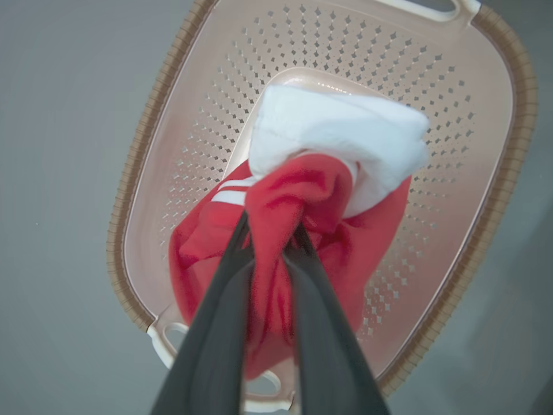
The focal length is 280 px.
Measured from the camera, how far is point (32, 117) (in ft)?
1.238

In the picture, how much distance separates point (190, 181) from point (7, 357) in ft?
1.578

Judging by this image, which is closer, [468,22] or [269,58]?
[468,22]

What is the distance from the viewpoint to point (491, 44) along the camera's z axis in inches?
7.27

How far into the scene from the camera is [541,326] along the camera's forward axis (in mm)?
328

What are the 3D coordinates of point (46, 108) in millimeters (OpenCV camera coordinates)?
(-329, -142, 373)

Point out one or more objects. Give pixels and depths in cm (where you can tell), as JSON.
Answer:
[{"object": "garment", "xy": [349, 254]}, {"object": "basket", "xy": [519, 115], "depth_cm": 18.9}]

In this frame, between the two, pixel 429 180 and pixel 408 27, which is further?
pixel 429 180

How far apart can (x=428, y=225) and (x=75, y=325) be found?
0.487 meters

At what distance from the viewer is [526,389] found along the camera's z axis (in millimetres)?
338

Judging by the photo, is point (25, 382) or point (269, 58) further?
point (25, 382)

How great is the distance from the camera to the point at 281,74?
29.6 cm

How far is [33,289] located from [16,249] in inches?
2.57

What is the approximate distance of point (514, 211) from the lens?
12.54 inches

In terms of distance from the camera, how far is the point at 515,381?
33.9 centimetres

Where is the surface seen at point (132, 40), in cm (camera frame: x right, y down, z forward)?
(-18.9, -22.0, 34.9)

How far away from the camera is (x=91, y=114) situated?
0.366 metres

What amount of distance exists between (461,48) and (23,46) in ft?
1.787
